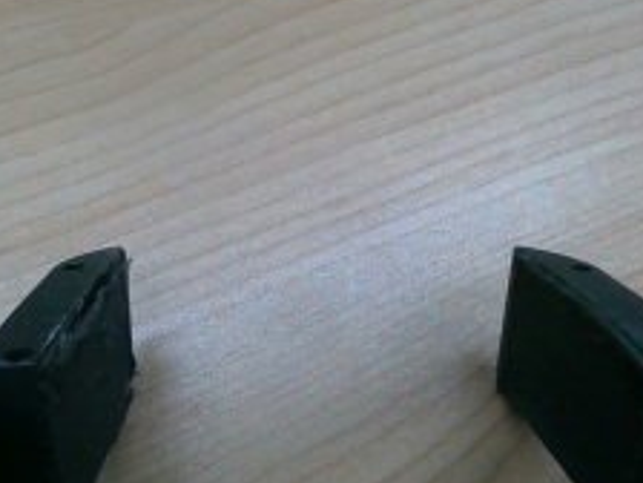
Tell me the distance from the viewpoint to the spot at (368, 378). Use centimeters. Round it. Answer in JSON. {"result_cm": 11}
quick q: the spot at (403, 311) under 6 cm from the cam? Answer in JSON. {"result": false}
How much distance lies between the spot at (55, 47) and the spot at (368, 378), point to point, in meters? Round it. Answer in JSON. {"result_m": 0.11}
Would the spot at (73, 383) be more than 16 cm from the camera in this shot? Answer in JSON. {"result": false}
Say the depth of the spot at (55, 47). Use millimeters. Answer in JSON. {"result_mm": 144}
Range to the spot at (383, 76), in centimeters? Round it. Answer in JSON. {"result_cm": 15}
